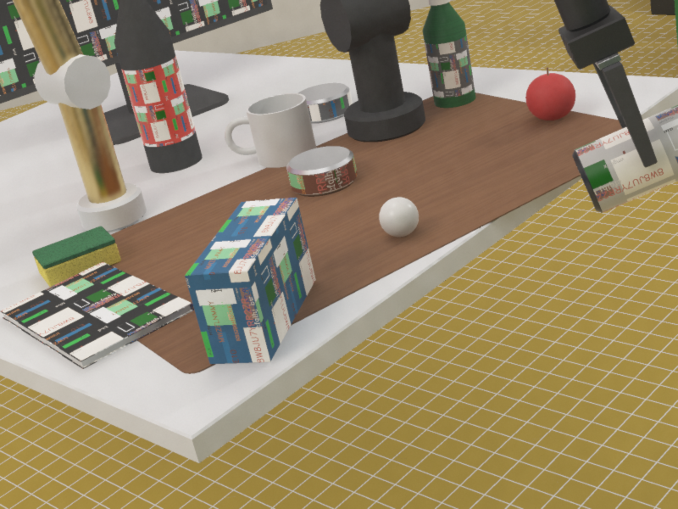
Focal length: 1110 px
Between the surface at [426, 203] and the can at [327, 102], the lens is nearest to the surface at [426, 203].
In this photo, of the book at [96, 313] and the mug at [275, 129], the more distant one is the mug.
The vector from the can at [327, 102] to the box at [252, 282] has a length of 0.67 meters.
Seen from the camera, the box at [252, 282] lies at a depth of 0.98 meters.
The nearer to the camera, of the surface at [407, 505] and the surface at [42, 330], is the surface at [42, 330].
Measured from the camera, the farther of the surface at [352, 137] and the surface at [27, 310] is the surface at [352, 137].
